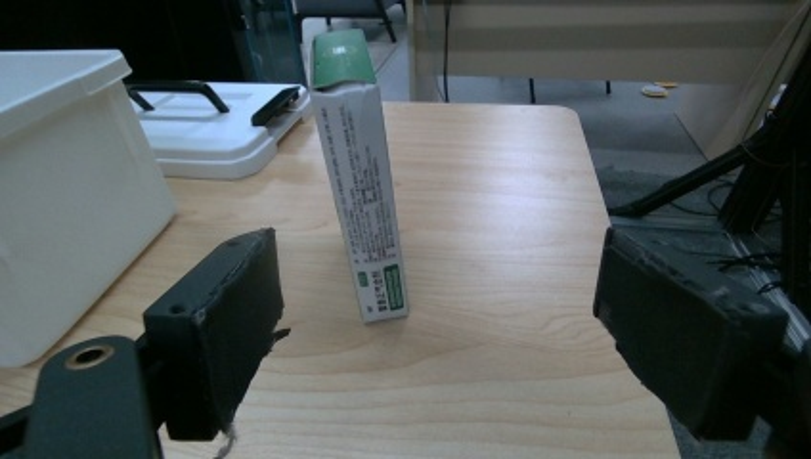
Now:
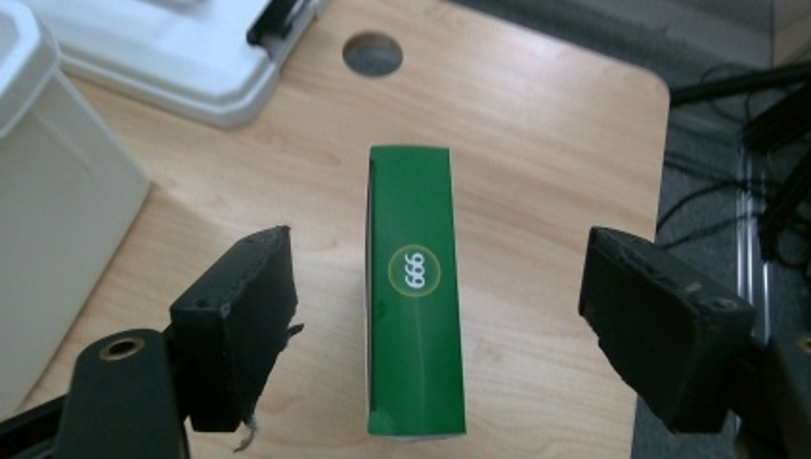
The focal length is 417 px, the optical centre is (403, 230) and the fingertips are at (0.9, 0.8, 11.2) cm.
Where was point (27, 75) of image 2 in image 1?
[105, 73]
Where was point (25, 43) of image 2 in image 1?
[109, 59]
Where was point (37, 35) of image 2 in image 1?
[119, 56]
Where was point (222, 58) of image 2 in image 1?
[233, 133]
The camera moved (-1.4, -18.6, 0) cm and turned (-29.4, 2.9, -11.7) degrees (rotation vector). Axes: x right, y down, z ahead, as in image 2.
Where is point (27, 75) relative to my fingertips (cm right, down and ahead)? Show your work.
Same point in image 1: (105, 73)
Lens distortion: small
With the camera's turn undone = (105, 73) rotated by (29.4, -2.9, 11.7) degrees = (-14, -406)
Shift in y = -406 - 75 = -481 px
Pixels from centre = -406 - 230 = -636 px
Depth = (focal length · move down - pixels from centre · move ahead) / shift = (417 · (-18.6) - (-636) · 0) / (-481) = (-7756.2 - 0) / (-481) = -7756.2 / (-481) = 16.1 cm
Right of the camera ≈ -14.7 cm
Down from the camera ≈ -6.1 cm
From the fingertips = (right, down, depth) - fingertips = (-14.7, -6.1, 16.1) - (0.9, 0.8, 11.2) = (-15.6, -6.9, 4.9) cm
Between the fingers? no
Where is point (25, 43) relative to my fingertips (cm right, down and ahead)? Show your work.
Same point in image 1: (109, 59)
Lens distortion: small
With the camera's turn undone = (109, 59) rotated by (29.4, -2.9, 11.7) degrees = (-14, -440)
Shift in y = -440 - 43 = -483 px
Pixels from centre = -440 - 230 = -670 px
Depth = (focal length · move down - pixels from centre · move ahead) / shift = (417 · (-18.6) - (-670) · 0) / (-483) = (-7756.2 - 0) / (-483) = -7756.2 / (-483) = 16.1 cm
Right of the camera = (x - centre x) · depth / focal length = (25 - 403) · 16.1 / 417 = -14.6 cm
Down from the camera = (y - centre y) · depth / focal length = (43 - 230) · 16.1 / 417 = -7.2 cm
From the fingertips = (right, down, depth) - fingertips = (-14.6, -7.2, 16.1) - (0.9, 0.8, 11.2) = (-15.5, -8.0, 4.9) cm
Between the fingers? no
